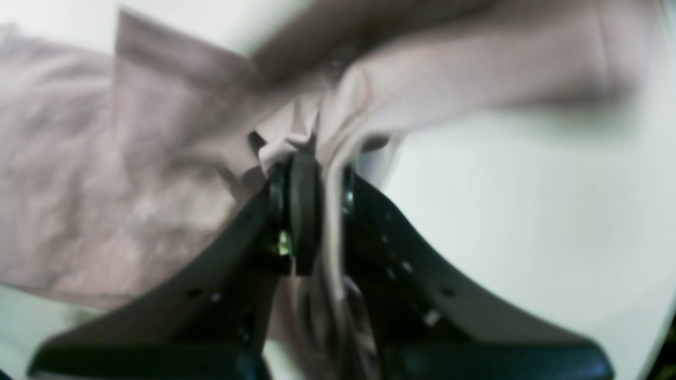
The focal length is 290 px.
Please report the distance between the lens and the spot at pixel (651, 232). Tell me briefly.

Somewhere near 303mm.

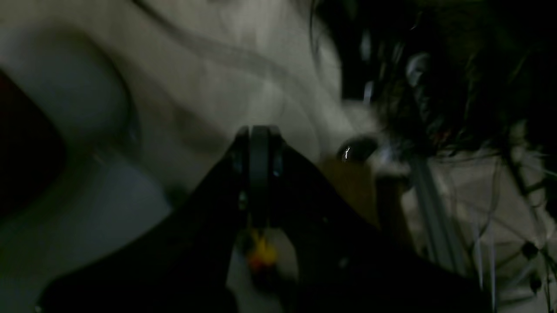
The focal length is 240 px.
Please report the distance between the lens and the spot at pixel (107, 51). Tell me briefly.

Somewhere near 902mm.

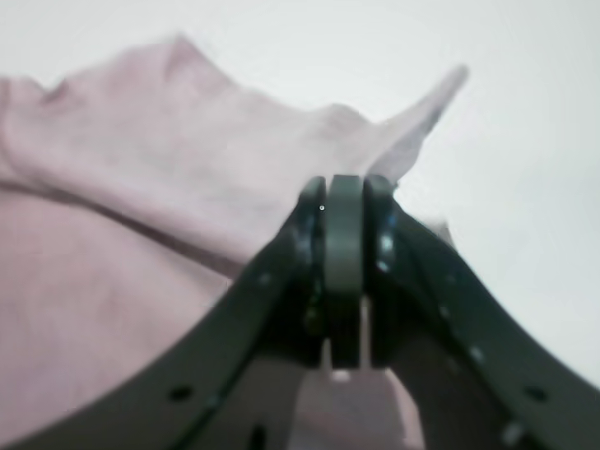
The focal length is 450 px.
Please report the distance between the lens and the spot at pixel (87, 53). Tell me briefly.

Somewhere near 241mm.

